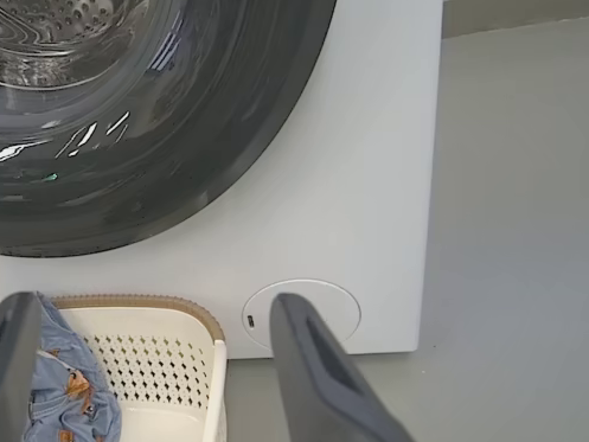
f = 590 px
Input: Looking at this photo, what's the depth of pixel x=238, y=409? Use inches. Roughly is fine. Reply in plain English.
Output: The range from the camera to pixel x=238, y=409 is 23 in.
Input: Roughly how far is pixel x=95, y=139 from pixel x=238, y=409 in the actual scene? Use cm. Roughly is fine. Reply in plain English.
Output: The distance from pixel x=95, y=139 to pixel x=238, y=409 is 31 cm.
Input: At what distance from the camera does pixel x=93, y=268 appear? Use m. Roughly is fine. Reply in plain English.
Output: Pixel x=93, y=268 lies at roughly 0.52 m from the camera.
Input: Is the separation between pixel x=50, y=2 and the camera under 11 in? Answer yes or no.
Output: No
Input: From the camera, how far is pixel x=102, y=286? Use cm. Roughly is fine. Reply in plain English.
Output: The distance between the lens and pixel x=102, y=286 is 53 cm.
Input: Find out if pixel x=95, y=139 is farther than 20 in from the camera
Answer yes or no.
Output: No
